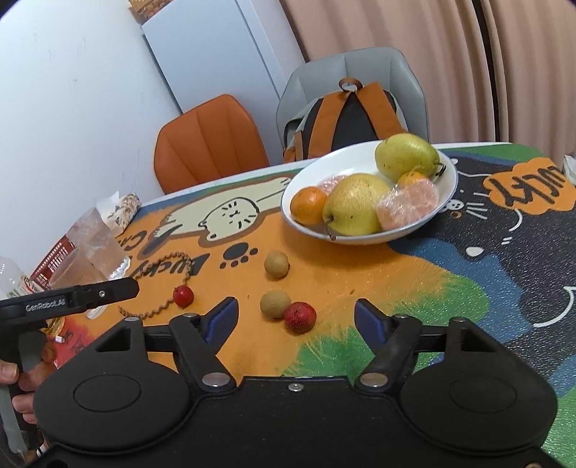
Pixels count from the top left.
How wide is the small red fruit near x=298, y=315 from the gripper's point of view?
roughly 2.6 cm
